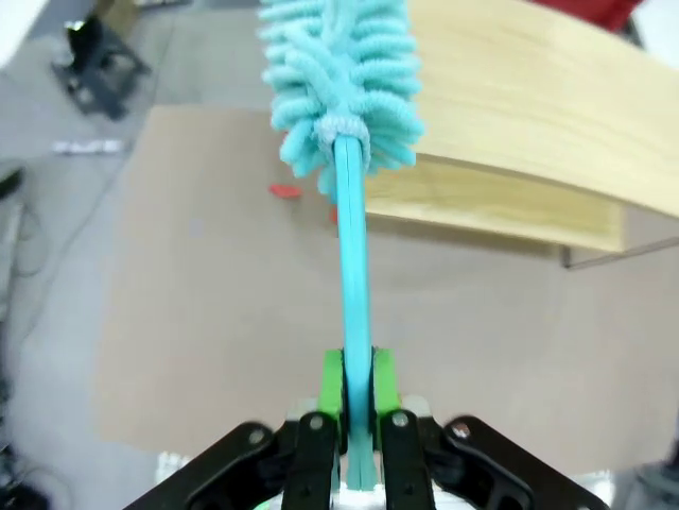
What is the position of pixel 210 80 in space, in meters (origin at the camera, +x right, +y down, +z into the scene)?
(-0.636, -0.858, 1.607)

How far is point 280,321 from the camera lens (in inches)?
22.84

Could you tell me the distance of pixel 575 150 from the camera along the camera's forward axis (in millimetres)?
270

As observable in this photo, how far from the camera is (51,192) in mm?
1497

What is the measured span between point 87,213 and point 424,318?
161.5cm

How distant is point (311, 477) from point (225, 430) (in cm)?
55.0

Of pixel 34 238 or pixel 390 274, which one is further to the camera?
pixel 34 238

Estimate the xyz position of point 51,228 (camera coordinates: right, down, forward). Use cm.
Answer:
(-141.1, -16.0, 146.6)

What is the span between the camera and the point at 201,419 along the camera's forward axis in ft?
1.816

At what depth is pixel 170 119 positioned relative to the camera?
2.044ft

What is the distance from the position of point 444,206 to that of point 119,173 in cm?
160.4

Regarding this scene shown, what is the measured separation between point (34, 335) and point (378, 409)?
77.09 inches

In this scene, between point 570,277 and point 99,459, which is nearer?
point 570,277

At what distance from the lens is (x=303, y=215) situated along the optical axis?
60.4cm

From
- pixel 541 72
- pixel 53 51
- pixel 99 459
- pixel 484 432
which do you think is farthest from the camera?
pixel 99 459

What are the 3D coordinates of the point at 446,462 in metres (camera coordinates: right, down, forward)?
(0.028, 0.055, 0.094)

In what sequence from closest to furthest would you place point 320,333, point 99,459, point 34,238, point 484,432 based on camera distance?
1. point 484,432
2. point 320,333
3. point 99,459
4. point 34,238

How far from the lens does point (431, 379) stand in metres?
0.576

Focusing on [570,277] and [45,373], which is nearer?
[570,277]

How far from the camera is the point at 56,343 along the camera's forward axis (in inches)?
53.91

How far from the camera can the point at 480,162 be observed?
266 millimetres

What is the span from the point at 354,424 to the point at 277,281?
47.2cm

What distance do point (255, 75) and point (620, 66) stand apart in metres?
1.634
